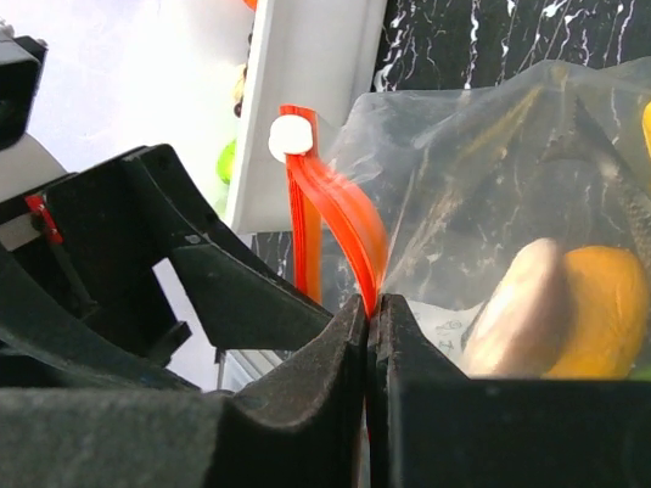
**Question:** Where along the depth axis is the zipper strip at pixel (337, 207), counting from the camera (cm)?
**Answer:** ~13.8 cm

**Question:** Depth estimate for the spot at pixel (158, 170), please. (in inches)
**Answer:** ~9.4 in

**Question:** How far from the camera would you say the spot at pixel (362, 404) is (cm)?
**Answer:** ~12.2 cm

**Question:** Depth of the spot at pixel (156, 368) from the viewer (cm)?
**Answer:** ~18.6 cm

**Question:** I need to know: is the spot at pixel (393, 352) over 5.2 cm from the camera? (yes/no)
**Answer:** yes

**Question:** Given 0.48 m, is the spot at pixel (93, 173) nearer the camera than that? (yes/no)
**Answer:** yes

